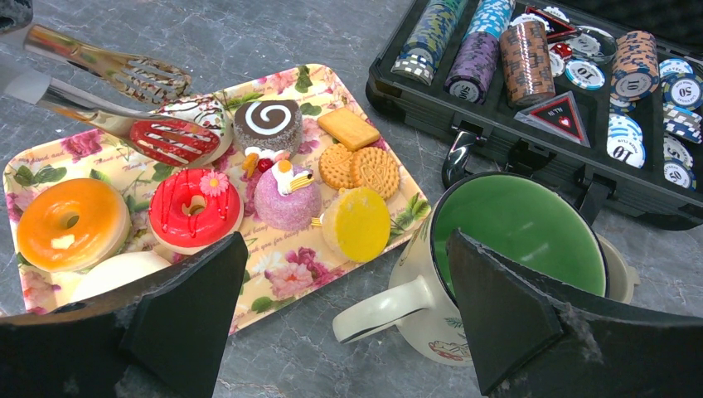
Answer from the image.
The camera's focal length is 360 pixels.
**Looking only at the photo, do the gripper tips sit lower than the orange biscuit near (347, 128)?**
Yes.

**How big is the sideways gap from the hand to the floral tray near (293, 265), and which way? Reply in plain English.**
0.042 meters left, more or less.

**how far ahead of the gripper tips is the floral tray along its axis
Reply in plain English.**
Looks like 0.057 meters.

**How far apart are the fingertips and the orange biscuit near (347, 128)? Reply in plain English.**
approx 0.201 meters

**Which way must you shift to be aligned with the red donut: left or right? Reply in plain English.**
left

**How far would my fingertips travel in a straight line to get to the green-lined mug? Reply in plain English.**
0.145 meters, roughly.

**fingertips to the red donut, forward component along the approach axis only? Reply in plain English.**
About 0.080 meters, forward only.

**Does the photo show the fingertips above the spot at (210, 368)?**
Yes.

